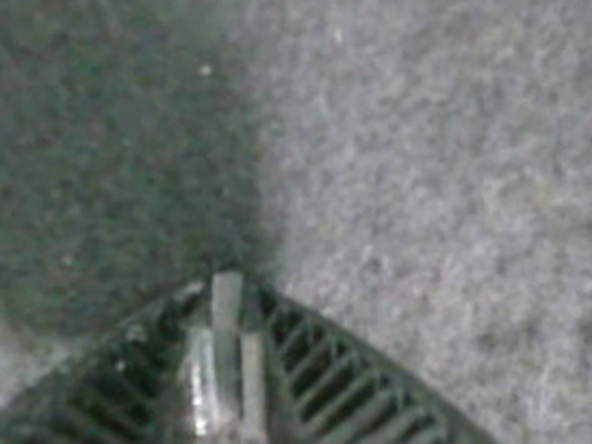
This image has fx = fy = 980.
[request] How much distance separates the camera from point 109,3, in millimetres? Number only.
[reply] 135
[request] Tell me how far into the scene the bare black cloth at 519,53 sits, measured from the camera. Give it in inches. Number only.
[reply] 5.7
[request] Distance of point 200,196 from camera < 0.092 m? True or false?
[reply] false
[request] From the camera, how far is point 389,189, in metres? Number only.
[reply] 0.150
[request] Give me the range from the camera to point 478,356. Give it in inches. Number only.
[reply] 6.2
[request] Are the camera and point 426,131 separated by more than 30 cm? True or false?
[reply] false
